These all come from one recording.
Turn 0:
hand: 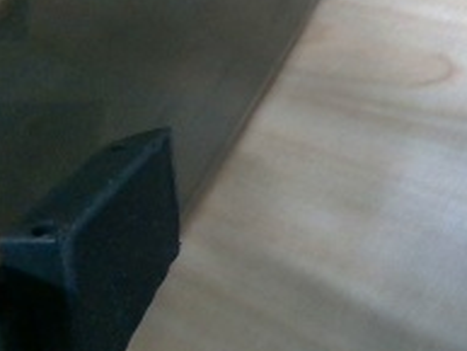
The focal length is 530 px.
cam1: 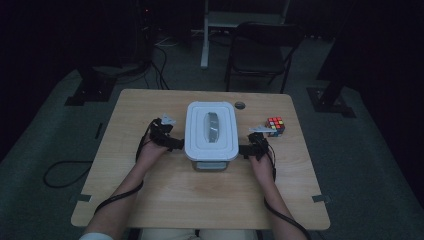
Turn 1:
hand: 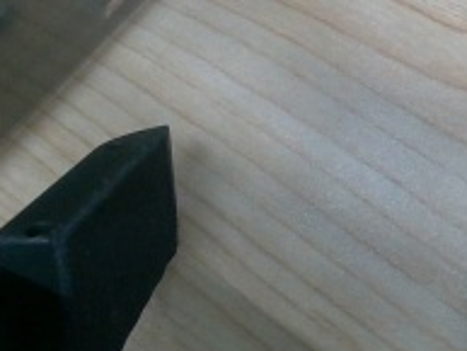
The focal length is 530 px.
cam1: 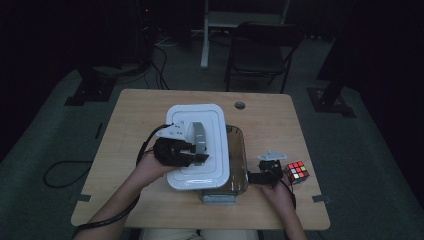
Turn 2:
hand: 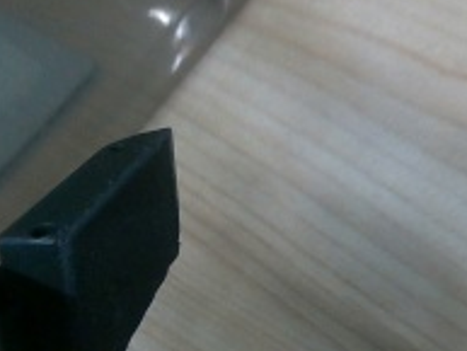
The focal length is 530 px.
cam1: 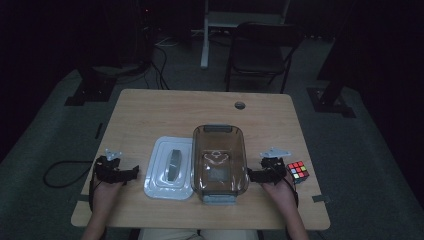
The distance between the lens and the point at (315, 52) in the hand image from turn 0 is 0.16 m.
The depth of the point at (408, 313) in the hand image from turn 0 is 0.11 m.
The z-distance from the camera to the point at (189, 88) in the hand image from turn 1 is 0.12 m.
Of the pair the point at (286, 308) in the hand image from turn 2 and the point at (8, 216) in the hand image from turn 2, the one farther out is the point at (8, 216) in the hand image from turn 2.
